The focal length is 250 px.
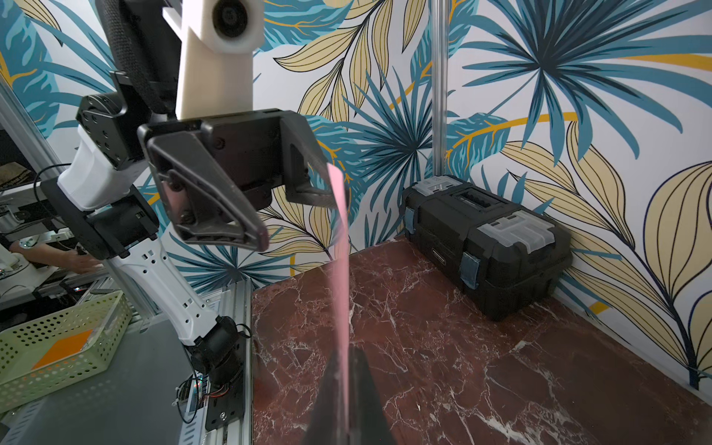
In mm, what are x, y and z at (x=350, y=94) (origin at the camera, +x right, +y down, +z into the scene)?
(3, -330, 713)

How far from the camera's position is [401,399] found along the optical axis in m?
0.474

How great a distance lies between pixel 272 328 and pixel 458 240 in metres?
0.517

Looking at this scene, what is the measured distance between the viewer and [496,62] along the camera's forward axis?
606mm

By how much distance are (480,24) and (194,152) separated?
2.467 feet

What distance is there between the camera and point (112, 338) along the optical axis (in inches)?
25.97

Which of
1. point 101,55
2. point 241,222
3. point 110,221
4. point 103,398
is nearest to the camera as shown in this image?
point 241,222

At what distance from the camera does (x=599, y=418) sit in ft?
1.326

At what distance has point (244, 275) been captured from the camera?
83.6 centimetres

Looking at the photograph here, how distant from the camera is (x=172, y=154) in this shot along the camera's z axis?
5.08 inches

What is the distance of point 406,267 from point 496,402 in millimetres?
374

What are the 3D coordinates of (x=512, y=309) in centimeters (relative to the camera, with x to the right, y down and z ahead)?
(36.6, 19.1, 56.0)

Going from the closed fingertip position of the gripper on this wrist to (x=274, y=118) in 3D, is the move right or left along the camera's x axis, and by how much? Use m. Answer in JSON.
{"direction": "left", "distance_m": 0.057}

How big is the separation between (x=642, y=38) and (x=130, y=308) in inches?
50.98

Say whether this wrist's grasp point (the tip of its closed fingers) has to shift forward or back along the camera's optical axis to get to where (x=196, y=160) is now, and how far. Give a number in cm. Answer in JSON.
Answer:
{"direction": "forward", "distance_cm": 3.8}

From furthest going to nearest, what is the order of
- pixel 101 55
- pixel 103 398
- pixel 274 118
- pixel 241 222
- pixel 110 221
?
pixel 103 398
pixel 101 55
pixel 110 221
pixel 274 118
pixel 241 222

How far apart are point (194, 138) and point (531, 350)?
0.655 metres

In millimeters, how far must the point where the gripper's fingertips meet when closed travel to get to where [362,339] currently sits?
539

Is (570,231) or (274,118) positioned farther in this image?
(570,231)

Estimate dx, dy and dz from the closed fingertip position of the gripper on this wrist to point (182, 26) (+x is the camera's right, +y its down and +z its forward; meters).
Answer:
(-0.095, -0.152, 0.045)

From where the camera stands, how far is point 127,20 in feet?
0.563

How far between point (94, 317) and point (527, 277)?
3.821 ft

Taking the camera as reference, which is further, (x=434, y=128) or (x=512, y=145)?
(x=434, y=128)

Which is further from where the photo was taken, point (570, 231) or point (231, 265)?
point (231, 265)

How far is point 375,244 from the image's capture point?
38.30 inches

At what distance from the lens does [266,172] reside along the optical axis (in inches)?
7.87

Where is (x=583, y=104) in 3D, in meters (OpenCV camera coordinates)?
(0.444, -0.202, 0.473)
